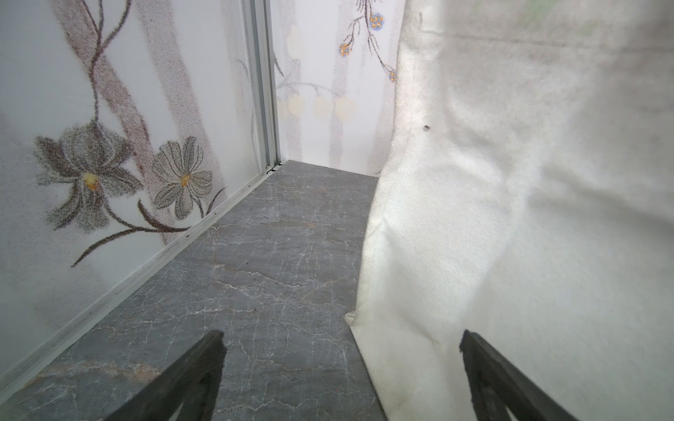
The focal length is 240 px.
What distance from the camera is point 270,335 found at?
0.202m

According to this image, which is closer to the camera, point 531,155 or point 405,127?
point 531,155

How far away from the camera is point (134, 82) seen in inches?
10.29

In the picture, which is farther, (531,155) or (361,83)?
(361,83)

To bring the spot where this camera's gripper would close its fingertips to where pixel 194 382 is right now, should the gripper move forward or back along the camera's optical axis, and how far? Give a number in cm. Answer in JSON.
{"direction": "back", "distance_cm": 1.7}

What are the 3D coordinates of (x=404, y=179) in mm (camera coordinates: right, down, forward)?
(37, -16, 143)

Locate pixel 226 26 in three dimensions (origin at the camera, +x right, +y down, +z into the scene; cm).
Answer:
(-18.0, -26.3, 36.3)

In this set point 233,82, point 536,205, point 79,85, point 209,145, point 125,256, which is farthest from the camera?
point 233,82

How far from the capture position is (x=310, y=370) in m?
0.183

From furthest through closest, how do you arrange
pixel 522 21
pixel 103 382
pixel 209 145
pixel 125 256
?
pixel 209 145, pixel 125 256, pixel 103 382, pixel 522 21

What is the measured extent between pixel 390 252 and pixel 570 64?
0.119 metres

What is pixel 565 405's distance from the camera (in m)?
0.111

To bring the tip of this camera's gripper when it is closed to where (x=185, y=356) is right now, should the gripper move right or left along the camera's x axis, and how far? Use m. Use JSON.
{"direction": "left", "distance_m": 0.052}

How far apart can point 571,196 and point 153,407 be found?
157 mm

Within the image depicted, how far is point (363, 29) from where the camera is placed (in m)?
0.383

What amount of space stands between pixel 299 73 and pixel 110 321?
422mm

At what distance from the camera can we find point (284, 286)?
24.3 centimetres

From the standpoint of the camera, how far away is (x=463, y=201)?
133mm

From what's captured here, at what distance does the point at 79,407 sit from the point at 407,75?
272 mm

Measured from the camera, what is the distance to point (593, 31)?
0.078 metres

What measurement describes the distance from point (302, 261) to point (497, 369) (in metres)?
0.223

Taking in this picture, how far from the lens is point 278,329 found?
8.17 inches

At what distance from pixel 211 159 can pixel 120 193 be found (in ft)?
0.441

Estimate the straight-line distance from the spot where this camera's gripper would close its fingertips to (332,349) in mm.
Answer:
118

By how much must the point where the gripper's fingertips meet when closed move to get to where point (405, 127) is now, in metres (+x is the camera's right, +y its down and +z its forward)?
(0.034, -0.091, 0.032)

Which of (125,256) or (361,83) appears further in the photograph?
(361,83)

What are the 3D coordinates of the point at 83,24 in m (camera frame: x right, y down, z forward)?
(-0.231, -0.153, 0.210)
